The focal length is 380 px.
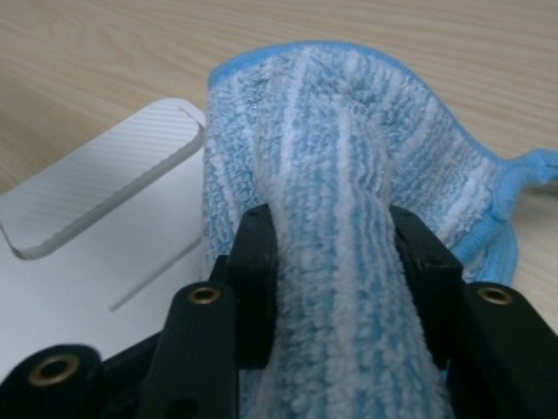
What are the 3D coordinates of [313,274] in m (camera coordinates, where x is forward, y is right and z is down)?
(0.069, 0.006, 0.012)

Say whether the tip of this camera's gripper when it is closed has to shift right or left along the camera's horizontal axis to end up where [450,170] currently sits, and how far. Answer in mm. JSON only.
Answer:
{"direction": "right", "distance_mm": 38}

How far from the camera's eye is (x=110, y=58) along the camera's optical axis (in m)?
0.265

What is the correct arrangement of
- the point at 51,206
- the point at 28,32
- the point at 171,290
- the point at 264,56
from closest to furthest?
the point at 264,56 < the point at 171,290 < the point at 51,206 < the point at 28,32

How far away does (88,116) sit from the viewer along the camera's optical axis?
0.747 ft

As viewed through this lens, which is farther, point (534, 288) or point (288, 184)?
point (534, 288)

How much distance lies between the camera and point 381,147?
95 mm

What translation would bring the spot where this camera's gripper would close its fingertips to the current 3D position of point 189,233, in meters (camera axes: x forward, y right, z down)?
(0.051, -0.051, 0.004)

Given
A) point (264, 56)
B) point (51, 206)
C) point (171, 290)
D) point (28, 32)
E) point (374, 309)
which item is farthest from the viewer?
point (28, 32)

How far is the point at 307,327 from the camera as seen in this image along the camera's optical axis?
0.205 feet

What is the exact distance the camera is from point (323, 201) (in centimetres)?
8.1

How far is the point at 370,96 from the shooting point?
9.7cm

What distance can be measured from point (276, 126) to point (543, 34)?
0.197m

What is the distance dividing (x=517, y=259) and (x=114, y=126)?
0.674ft

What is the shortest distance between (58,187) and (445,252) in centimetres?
18.7

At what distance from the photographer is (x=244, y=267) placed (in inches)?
2.78

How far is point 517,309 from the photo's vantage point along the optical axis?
6.3cm

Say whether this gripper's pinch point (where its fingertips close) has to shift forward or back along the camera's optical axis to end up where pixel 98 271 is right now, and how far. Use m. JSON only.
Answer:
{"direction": "forward", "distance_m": 0.047}

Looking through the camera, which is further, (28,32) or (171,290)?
(28,32)

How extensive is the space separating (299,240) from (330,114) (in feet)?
0.117

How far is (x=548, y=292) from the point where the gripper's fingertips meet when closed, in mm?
81

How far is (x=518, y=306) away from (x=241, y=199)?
7.1cm

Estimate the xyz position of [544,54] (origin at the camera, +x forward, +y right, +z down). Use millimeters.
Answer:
(194, 141, -82)

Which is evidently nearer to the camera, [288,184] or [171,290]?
[288,184]

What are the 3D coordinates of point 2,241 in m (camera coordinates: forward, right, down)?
(0.179, -0.128, 0.015)

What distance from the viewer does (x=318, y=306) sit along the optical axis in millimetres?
64

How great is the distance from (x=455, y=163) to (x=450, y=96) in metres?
0.095
